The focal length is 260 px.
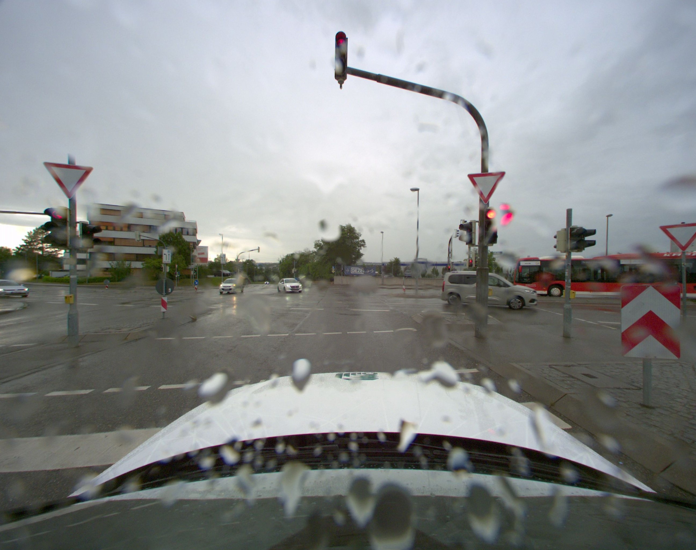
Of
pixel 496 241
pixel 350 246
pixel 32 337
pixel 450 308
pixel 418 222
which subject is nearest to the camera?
pixel 496 241

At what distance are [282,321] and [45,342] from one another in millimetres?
5758

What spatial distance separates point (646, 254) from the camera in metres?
17.5

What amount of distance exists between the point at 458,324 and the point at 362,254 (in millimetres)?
41573

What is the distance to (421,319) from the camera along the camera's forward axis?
333 inches

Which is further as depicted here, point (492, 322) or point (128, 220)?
point (128, 220)

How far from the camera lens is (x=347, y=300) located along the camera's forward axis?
51.7 ft

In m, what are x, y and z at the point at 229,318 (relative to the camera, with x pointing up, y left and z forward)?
(-1.67, 4.60, 9.75)

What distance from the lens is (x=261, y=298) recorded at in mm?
19702

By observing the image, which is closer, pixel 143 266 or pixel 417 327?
pixel 417 327

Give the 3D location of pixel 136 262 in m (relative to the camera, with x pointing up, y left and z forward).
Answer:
(2.37, 47.28, 56.91)

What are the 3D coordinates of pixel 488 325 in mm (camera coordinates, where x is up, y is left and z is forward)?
(-1487, -3918, 7505)

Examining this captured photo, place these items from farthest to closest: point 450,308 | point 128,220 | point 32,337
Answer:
point 128,220, point 450,308, point 32,337

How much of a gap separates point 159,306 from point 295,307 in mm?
5778

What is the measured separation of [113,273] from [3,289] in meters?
35.1

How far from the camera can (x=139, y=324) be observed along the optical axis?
27.4 ft

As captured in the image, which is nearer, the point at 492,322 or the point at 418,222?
the point at 492,322

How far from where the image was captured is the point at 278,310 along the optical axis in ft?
39.1

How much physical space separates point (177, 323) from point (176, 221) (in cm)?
6371

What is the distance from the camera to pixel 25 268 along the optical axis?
251ft

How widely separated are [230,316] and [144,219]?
64192 millimetres

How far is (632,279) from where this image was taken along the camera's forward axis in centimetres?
1772

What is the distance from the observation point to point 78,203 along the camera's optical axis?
5862 millimetres
